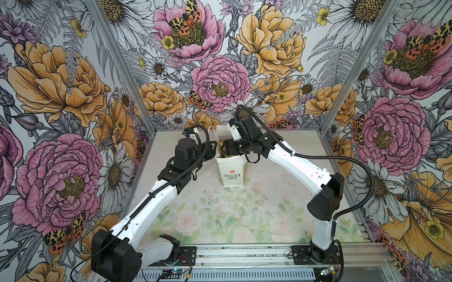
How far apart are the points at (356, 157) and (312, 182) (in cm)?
64.4
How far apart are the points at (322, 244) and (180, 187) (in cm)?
52.9
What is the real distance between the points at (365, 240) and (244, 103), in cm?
92.4
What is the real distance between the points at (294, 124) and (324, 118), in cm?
19.7
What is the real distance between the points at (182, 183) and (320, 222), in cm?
45.0
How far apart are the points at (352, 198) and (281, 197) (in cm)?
40.2
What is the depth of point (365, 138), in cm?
89.7
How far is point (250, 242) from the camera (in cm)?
79.4
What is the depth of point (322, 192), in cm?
46.2
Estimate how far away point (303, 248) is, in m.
0.767
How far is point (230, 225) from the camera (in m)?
0.840
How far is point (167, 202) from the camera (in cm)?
52.3
